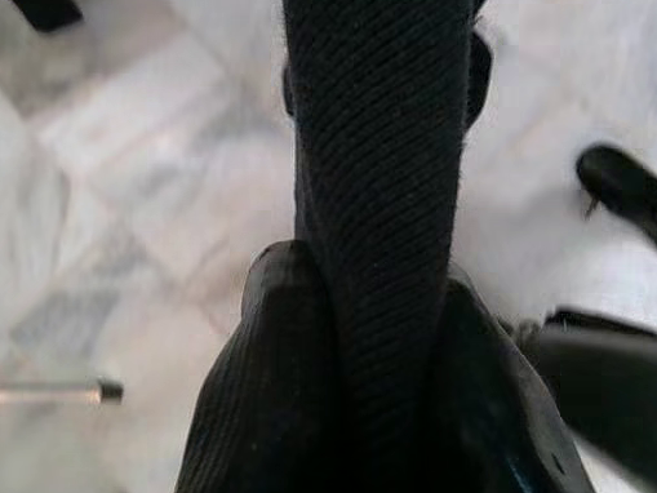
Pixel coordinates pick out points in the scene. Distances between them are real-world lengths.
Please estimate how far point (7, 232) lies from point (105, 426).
around 34.4cm

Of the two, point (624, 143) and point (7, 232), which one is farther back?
point (7, 232)

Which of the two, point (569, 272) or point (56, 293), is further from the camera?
point (56, 293)

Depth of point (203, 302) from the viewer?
around 74.7cm

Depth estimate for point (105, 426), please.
around 76.8cm

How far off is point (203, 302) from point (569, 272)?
around 49.3cm

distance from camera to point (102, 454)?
around 76.9cm

